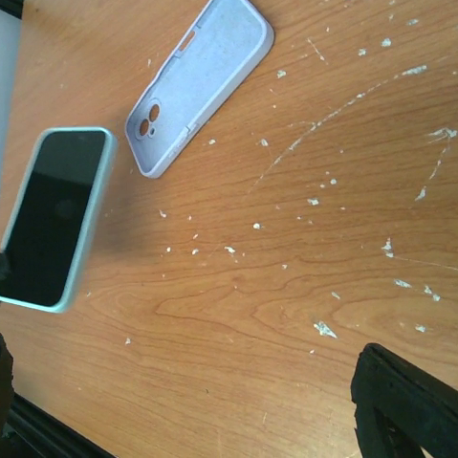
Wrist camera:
If the hand sits mid-frame, which side of it, right or left, has more room to spare because of the phone seen at <48, 237>?
right

To set a sponge in the same half of the image as the part of the light-blue case seen at <105, 166>, should the robot put it in the left or right half?
left

Pulling the light-blue case seen at <105, 166> to centre it in the picture: is the leading edge its right or left side?
right

